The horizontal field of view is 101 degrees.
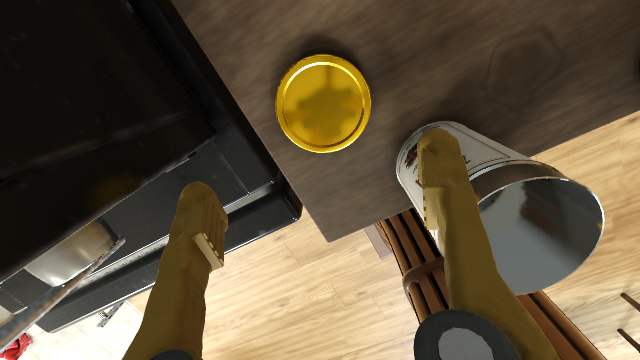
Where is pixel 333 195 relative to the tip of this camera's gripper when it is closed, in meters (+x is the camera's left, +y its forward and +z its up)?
(-0.017, 0.140, -0.016)

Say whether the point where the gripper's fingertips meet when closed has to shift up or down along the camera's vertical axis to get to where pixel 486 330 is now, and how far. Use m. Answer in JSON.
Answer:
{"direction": "down", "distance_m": 0.029}

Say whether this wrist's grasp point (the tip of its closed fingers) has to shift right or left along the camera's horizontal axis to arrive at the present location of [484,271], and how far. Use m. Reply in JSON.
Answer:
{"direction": "right", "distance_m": 0.042}

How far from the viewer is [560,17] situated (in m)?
0.207

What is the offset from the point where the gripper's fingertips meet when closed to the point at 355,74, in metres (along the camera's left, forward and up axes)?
(-0.031, 0.075, 0.083)

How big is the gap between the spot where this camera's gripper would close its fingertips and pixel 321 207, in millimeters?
149

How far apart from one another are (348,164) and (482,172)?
0.131 metres

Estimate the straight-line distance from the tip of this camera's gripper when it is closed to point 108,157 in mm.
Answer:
117

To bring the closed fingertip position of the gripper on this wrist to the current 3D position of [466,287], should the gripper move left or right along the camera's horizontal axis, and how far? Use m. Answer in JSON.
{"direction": "right", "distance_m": 0.036}

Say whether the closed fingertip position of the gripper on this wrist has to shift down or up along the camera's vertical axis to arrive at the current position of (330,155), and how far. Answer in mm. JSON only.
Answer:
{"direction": "up", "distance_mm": 23}

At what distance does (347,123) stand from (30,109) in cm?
18.9

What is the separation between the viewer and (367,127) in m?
0.246

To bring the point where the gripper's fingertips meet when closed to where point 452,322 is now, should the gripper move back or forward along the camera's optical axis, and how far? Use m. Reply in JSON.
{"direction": "back", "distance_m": 0.082}

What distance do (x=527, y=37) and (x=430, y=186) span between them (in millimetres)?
209

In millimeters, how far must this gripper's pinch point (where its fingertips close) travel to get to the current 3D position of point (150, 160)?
117

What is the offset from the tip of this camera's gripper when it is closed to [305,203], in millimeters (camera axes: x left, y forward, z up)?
(13, 145, -25)

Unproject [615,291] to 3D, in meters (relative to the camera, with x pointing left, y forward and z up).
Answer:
(-1.617, 1.459, -0.610)

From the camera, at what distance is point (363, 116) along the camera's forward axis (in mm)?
224

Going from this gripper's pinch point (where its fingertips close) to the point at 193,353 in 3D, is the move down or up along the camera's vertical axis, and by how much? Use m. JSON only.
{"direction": "down", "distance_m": 0.045}

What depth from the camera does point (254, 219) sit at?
0.342 metres
